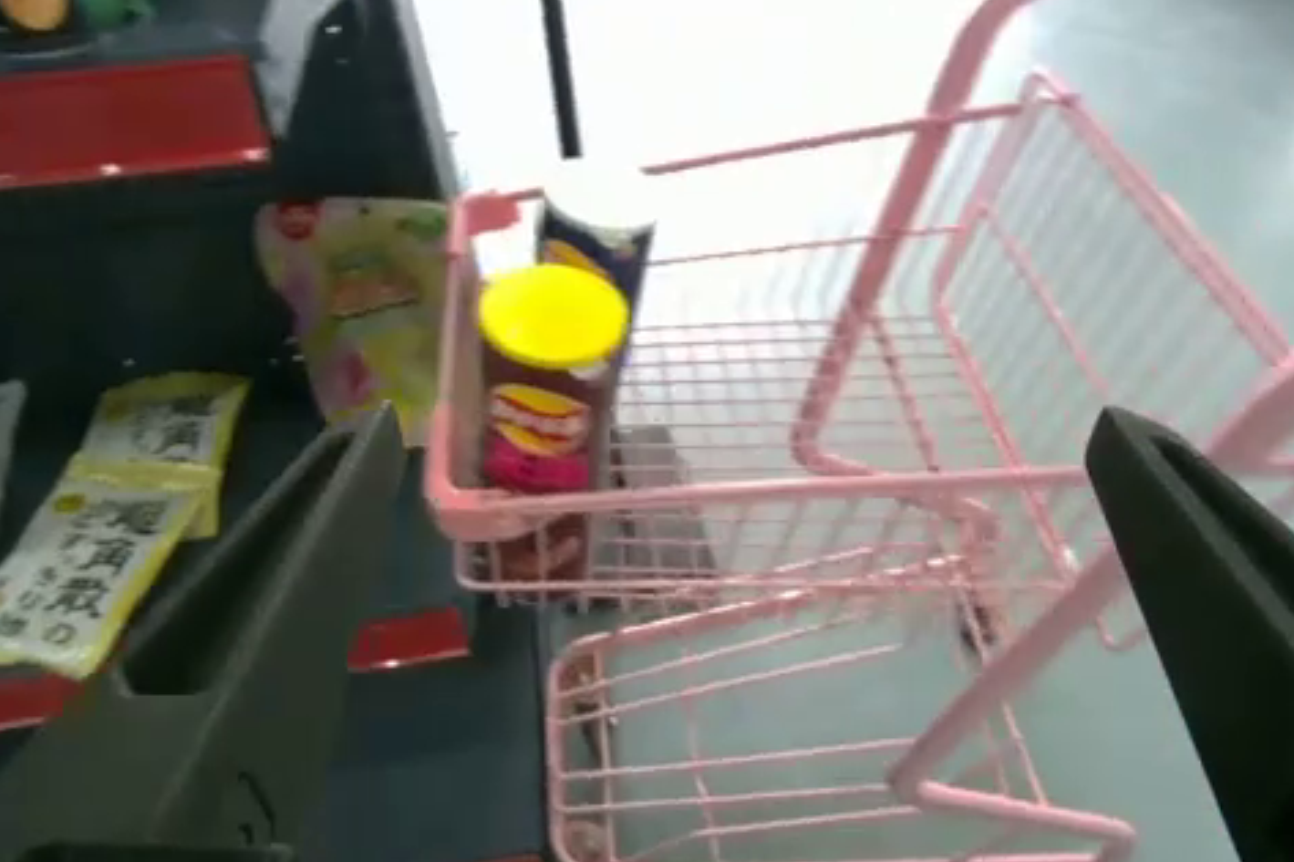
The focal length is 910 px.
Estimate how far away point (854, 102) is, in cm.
233.5
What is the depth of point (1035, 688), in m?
1.166
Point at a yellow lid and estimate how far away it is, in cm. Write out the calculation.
Position in the image: (551, 305)
Opposite edges: (480, 316), (627, 316)
Size in the image = 627 - 480 = 147 px
Physical size ~ 6.7 cm
Distance from the camera = focal length * physical size / size in the image = 910 * 6.7 / 147 = 41.5 cm
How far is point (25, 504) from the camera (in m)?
0.739
